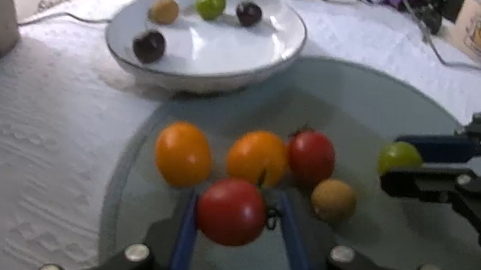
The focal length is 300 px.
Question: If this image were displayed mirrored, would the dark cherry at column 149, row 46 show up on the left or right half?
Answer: right

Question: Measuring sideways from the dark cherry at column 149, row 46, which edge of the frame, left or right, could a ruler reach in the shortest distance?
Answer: left

